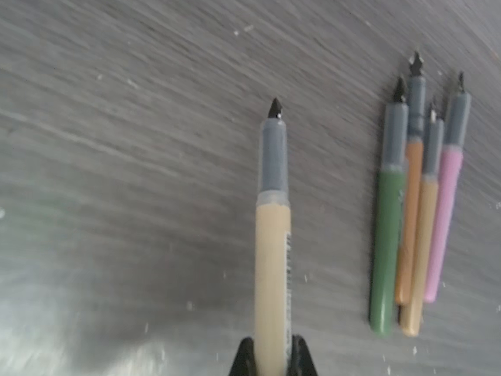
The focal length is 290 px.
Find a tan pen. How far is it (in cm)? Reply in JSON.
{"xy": [410, 311], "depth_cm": 15.9}
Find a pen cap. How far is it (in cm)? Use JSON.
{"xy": [396, 108], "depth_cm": 14.5}
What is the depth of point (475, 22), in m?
0.175
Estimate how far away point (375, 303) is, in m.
0.154
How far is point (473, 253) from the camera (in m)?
0.192
